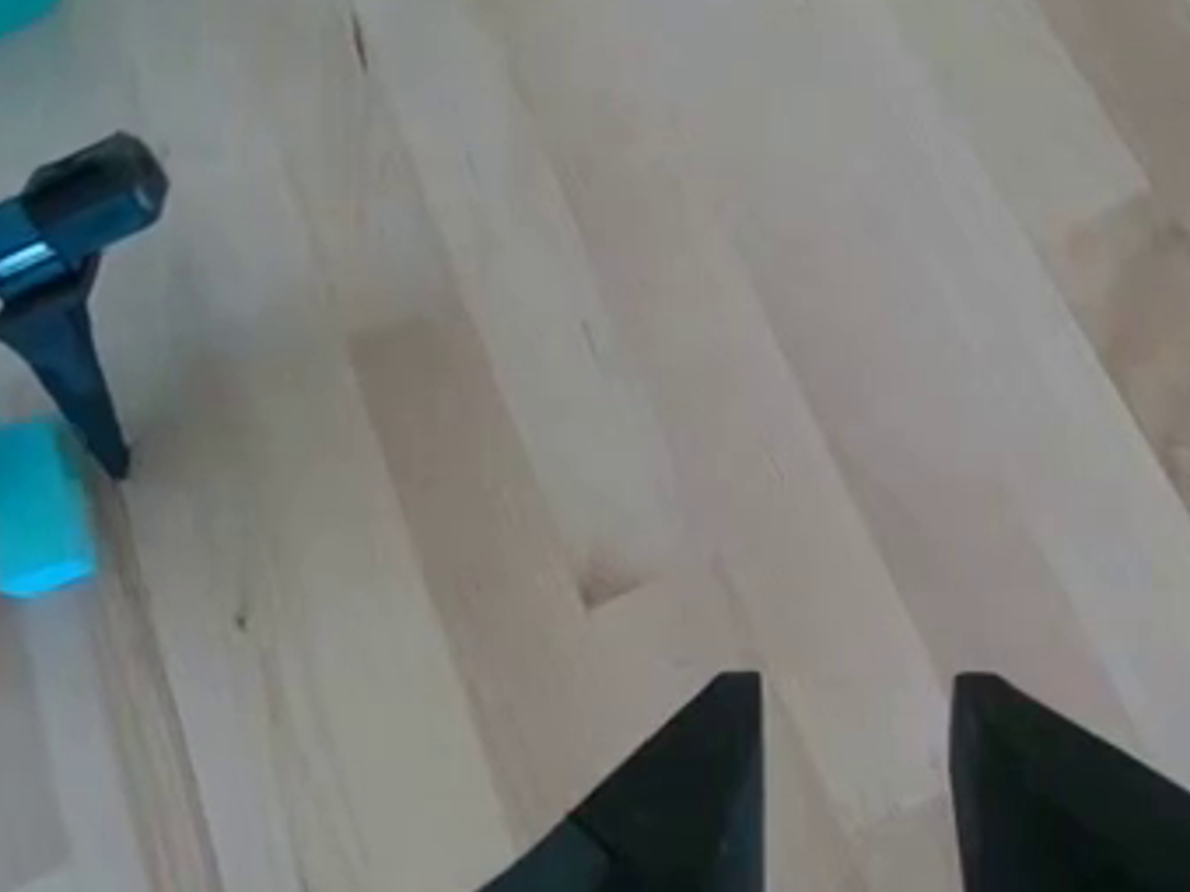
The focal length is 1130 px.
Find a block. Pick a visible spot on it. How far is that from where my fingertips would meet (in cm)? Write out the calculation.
Where the fingertips would meet: pixel (870, 739), depth ≈ 10.9 cm
Block: pixel (36, 512), depth ≈ 38.4 cm
Ahead = object depth - fingertip depth = 38.4 - 10.9 = 27.5 cm
Right of the fingertips ≈ -26.0 cm
Down from the fingertips ≈ -3.1 cm
Distance = √(ahead² + right² + down²) = √(27.5² + (-26.0)² + (-3.1)²) = 38.0 cm
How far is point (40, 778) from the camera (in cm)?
37.7
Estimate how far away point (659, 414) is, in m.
0.389
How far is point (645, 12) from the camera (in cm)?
43.5
